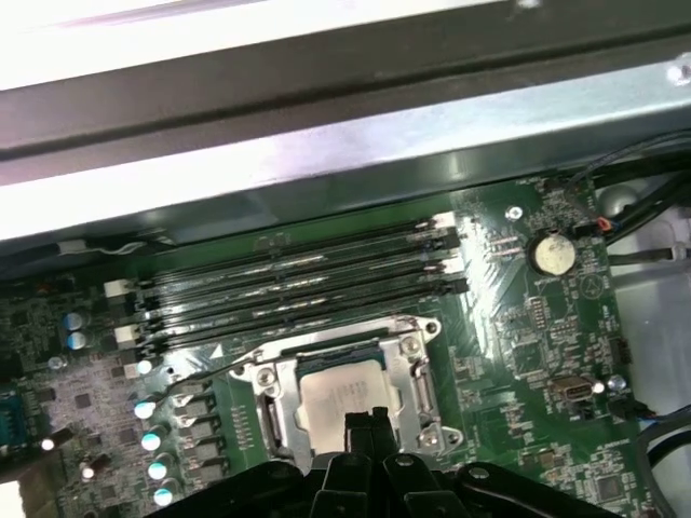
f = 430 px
Operator: How far off is point (641, 352) from whoever took this picture?
Robot: Looks like 230 millimetres.
Operator: Depth to point (471, 75), please.
Robot: Maybe 58 millimetres.
Operator: Say the depth of point (457, 261).
Robot: The camera is 199 millimetres from point (457, 261).
